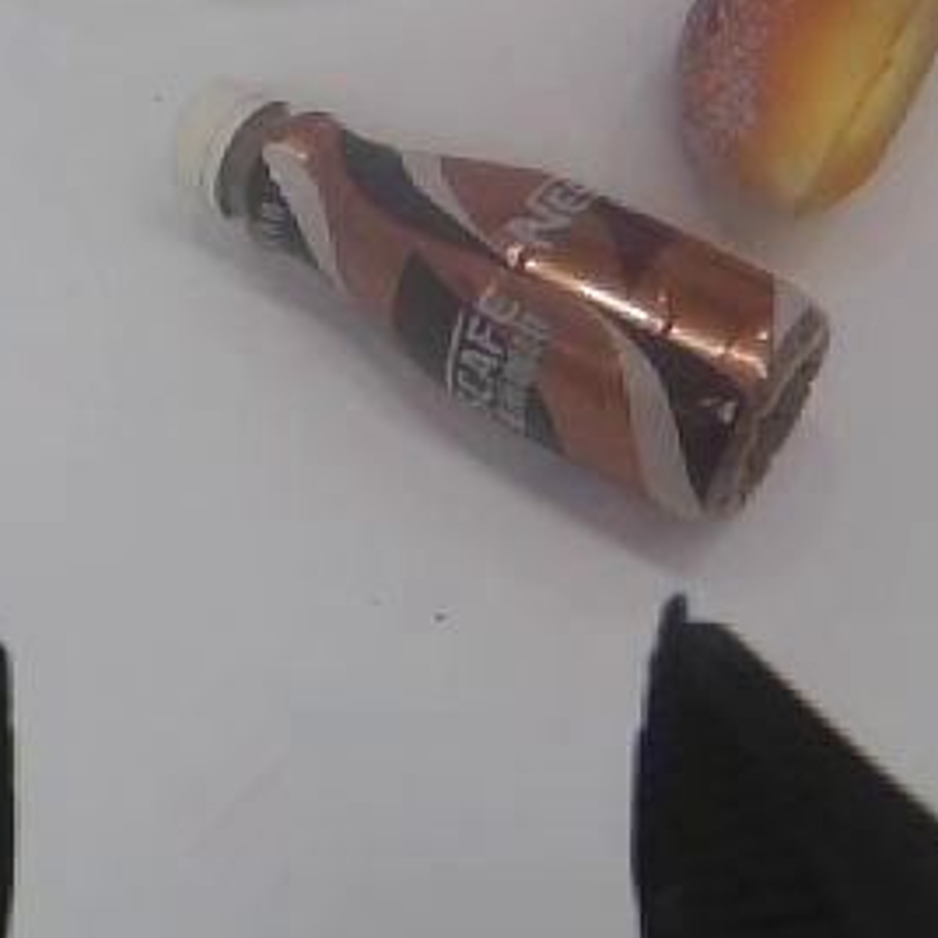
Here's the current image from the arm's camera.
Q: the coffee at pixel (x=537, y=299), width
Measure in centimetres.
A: Approx. 5.4 cm.
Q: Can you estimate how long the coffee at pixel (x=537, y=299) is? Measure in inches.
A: Approx. 6.1 in.
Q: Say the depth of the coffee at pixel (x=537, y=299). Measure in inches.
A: Approx. 15.0 in.
